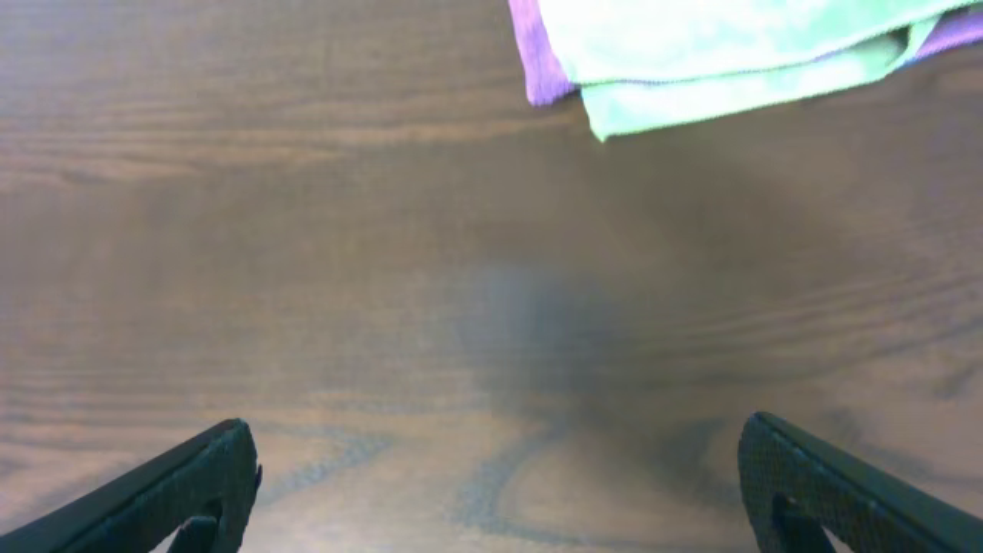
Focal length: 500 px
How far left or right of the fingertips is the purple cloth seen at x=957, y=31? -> Right by 265 millimetres.
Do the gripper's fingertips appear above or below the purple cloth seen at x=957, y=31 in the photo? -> Below.
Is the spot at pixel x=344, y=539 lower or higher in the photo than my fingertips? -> Lower.
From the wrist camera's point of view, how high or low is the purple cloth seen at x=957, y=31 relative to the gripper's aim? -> Up by 80 millimetres.
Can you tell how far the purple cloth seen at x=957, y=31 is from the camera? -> 281 millimetres.
